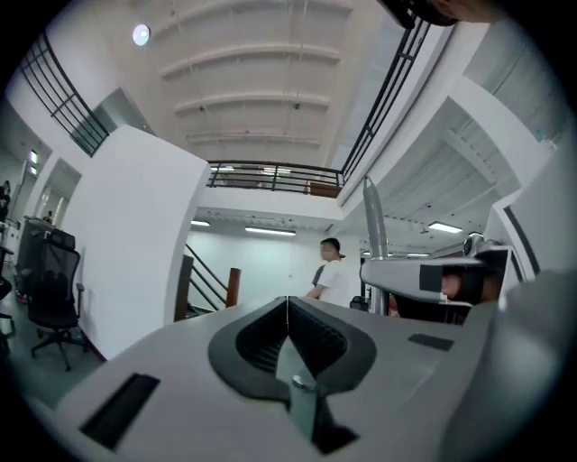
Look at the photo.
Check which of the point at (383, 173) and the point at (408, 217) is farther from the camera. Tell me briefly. The point at (408, 217) is deeper.
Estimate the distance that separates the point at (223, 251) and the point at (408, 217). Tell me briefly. Roughly 4.56 m.
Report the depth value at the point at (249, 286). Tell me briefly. Looks like 3.15 m.
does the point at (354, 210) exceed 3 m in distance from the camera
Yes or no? No
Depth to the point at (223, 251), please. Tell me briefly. It's about 3.31 m away.
